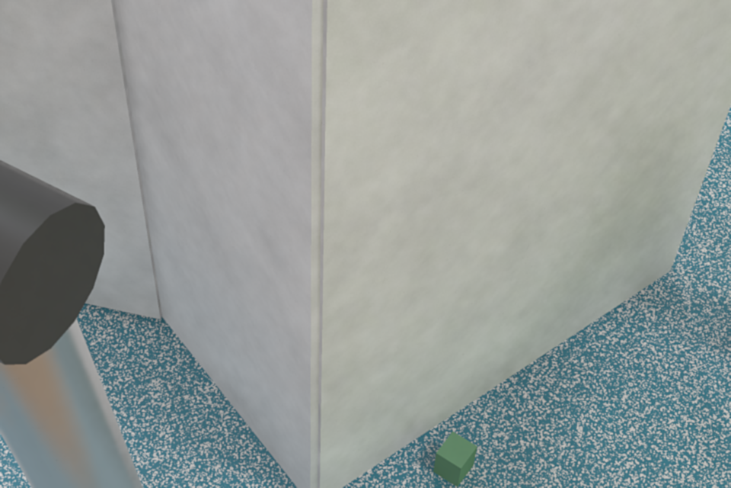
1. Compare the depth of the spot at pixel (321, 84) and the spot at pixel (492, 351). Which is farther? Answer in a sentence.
My answer is the spot at pixel (492, 351).
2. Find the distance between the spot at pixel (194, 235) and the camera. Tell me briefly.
Somewhere near 41.6 inches.
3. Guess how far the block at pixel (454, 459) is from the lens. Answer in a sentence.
I'd say 44.9 inches.
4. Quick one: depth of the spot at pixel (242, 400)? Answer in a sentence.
The depth is 46.0 inches.
